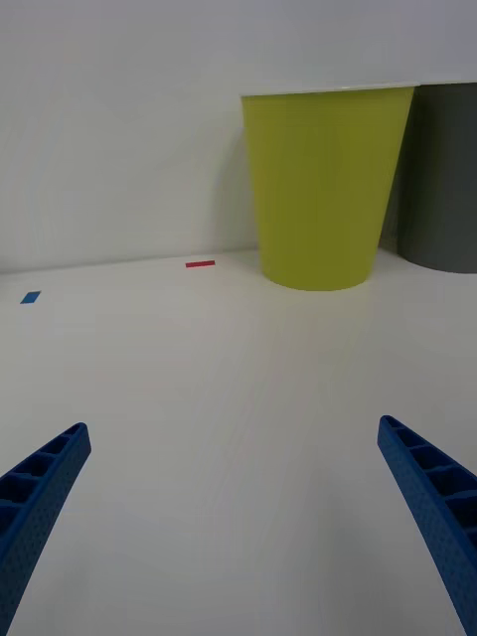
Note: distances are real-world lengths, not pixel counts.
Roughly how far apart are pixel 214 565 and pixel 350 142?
0.394 meters

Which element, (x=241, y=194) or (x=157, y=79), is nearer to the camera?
(x=157, y=79)

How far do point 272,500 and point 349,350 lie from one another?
0.624 ft

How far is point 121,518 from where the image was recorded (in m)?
0.238

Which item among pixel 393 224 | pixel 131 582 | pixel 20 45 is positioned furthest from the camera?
pixel 393 224

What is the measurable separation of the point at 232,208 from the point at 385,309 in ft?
0.960

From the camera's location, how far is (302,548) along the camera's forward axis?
0.213m

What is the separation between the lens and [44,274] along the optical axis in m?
0.630

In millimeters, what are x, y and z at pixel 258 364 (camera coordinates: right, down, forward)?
(21, 43, 377)

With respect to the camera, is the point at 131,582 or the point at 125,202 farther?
the point at 125,202

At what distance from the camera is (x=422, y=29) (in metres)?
0.525

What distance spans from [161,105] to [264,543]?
0.543 meters

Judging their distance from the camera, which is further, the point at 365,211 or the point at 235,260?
the point at 235,260

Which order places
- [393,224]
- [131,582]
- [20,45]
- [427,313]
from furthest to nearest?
[393,224], [20,45], [427,313], [131,582]

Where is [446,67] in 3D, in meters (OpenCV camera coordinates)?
(0.298, -0.360, 0.549)

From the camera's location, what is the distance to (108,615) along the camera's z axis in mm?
191

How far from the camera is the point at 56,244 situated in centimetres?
62.7

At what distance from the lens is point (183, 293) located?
20.79 inches

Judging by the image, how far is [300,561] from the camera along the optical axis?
0.207 m

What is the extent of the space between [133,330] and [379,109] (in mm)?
350

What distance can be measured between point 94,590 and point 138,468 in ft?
0.263

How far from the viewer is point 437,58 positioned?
54.3 centimetres

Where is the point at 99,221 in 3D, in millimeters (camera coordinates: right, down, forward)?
(-216, -155, 612)
